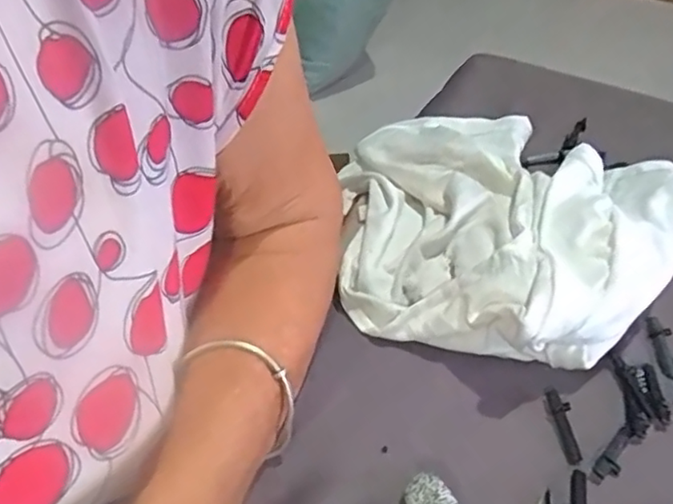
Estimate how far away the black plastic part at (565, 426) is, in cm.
29.8
